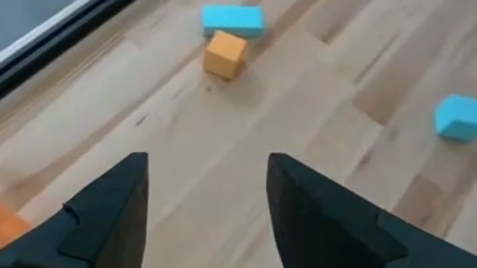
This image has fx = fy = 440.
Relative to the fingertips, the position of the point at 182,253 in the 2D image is lower.
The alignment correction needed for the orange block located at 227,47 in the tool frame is 3.8cm right and 3.9cm down.
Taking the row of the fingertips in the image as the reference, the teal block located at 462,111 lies above it.
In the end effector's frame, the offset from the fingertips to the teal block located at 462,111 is 24.7cm right, 8.6cm down and 26.4cm forward.
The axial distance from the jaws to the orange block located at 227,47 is 30.6cm.
